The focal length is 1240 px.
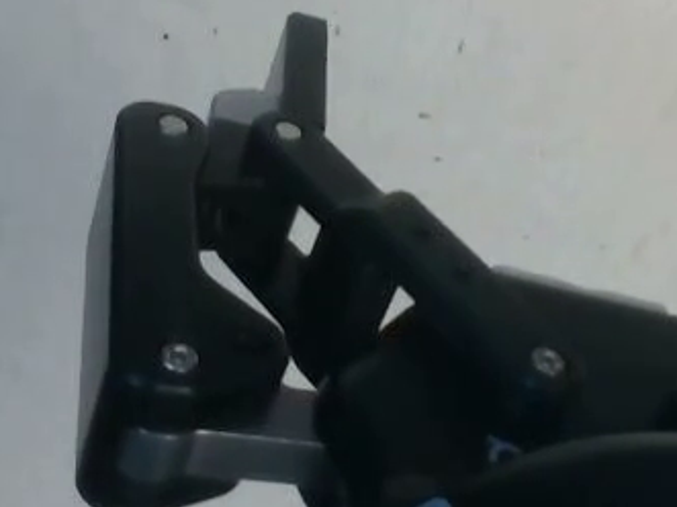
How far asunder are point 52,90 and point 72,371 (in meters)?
0.146

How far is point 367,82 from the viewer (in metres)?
0.502

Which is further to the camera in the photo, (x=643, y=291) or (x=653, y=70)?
(x=643, y=291)

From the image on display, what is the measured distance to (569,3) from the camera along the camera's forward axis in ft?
1.596

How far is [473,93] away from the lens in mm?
507

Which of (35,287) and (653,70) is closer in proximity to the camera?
(653,70)

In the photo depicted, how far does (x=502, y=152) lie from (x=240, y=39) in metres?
0.120

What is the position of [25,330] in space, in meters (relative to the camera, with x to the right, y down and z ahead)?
(-0.142, 0.035, 0.565)

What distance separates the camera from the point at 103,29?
48.3 centimetres

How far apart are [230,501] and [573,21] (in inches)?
11.84

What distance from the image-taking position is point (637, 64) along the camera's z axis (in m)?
0.503

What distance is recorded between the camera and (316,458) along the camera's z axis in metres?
0.146

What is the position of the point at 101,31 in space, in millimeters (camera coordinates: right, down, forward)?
(-91, -86, 484)

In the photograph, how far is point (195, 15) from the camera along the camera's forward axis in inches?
18.96

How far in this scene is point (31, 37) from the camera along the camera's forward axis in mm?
484

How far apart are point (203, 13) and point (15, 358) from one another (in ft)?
0.640

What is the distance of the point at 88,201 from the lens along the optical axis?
0.528 m

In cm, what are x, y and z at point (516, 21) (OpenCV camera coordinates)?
(7.0, -9.1, 49.0)

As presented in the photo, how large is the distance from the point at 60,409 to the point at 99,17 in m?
0.205

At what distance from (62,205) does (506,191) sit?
0.621 feet
